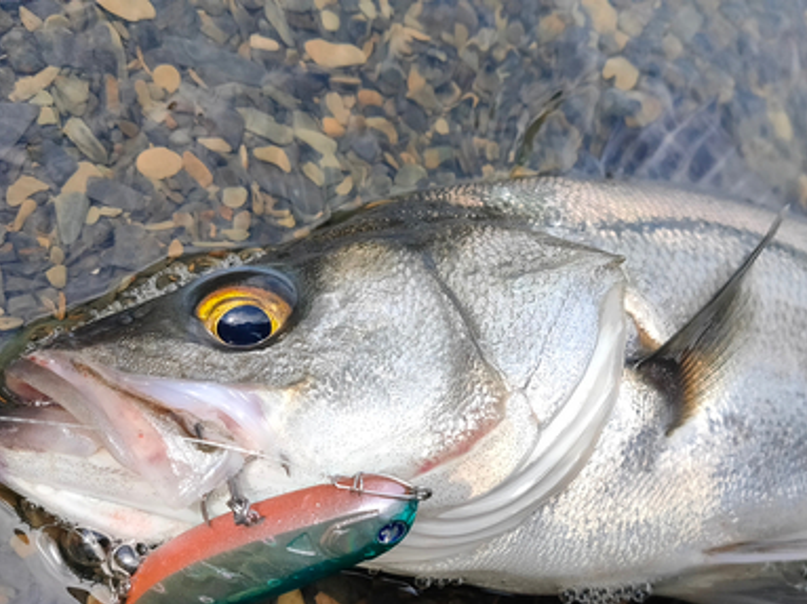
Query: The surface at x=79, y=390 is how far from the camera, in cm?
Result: 22.9 cm
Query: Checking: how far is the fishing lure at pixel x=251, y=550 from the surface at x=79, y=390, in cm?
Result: 5.4 cm
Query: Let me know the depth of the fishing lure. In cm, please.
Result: 23.5 cm
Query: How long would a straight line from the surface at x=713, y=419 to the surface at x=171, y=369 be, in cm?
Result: 15.0 cm
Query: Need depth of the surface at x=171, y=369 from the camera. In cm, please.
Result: 23.5 cm
